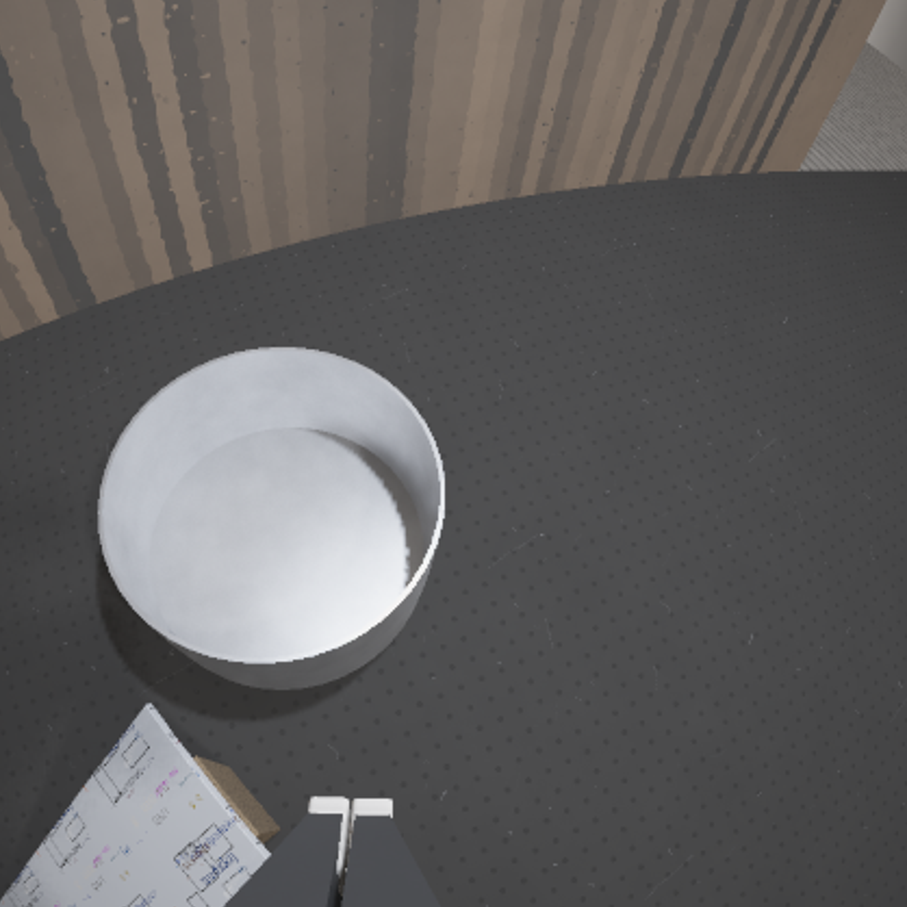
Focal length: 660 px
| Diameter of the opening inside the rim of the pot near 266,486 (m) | 0.189 |
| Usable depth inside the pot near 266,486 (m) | 0.084 |
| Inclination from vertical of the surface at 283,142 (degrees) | 0 |
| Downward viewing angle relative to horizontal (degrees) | 59 |
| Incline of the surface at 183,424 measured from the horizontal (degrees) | 89 |
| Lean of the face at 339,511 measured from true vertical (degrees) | 90 |
